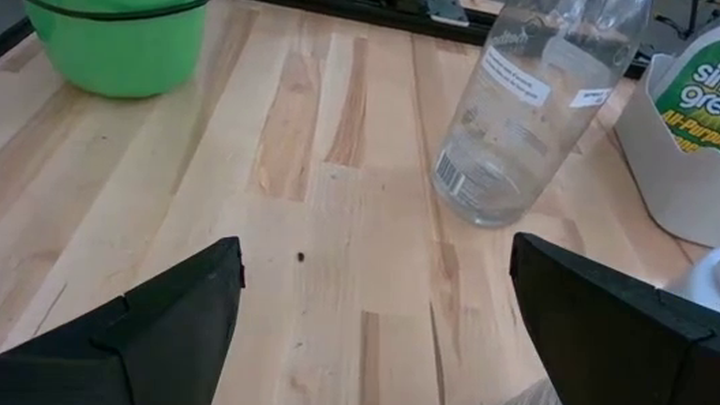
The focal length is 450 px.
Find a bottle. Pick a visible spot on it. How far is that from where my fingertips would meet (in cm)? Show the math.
Where the fingertips would meet: at (388, 261), depth: about 10.9 cm
Bottle: at (562, 40), depth: about 24.0 cm
Ahead = object depth - fingertip depth = 24.0 - 10.9 = 13.1 cm
Right of the fingertips: about 10.8 cm
Down from the fingertips: about -9.7 cm
Total distance = sqrt(ahead^2 + right^2 + down^2) = sqrt(13.1^2 + 10.8^2 + (-9.7)^2) = 19.6 cm
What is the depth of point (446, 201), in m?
0.342
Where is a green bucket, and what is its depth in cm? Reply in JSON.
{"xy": [126, 59], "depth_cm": 32.6}
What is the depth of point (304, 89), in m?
0.427
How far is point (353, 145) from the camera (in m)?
0.380
